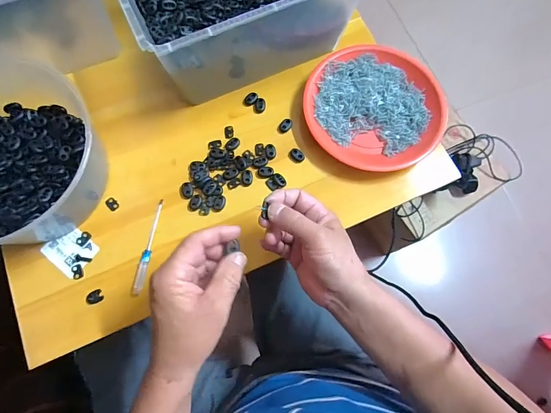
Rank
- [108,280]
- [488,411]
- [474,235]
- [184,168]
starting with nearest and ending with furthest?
1. [488,411]
2. [108,280]
3. [184,168]
4. [474,235]

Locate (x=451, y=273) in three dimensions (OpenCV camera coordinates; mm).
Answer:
(577, 218, 1085)

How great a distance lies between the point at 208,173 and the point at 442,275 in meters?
0.958

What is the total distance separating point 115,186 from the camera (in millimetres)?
450

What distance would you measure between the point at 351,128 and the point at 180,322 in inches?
13.62

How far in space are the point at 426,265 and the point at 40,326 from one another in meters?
1.087

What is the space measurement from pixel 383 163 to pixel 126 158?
0.358m

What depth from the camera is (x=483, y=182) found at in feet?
2.486

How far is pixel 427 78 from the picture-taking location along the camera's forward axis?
476 millimetres

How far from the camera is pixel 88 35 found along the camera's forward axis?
20.64 inches

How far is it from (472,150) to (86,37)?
805mm

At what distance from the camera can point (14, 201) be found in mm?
413

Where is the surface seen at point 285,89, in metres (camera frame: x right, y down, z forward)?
(0.016, -0.176, 0.499)

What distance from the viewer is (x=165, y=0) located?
490 mm

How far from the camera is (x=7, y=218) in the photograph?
39.4 centimetres

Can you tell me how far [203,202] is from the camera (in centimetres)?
44.3

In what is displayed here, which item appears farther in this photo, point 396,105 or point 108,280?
point 396,105

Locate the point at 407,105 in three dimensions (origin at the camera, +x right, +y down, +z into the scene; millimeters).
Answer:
(191, -146, 481)

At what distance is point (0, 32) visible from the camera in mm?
492

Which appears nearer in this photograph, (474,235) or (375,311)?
(375,311)

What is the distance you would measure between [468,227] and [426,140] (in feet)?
2.407

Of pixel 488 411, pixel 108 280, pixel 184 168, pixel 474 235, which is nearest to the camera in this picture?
pixel 488 411

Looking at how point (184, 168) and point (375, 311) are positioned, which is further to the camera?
point (184, 168)
